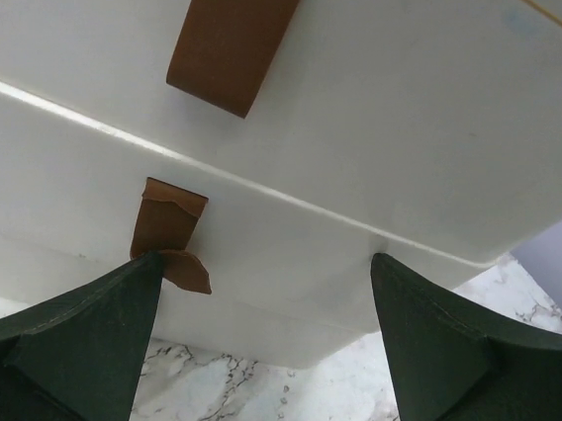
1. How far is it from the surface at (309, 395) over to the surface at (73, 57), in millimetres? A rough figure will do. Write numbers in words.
two hundred thirty-three millimetres
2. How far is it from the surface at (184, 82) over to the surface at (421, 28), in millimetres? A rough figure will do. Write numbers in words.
fifty-five millimetres
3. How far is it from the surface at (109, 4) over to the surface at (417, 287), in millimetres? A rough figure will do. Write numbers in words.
one hundred two millimetres
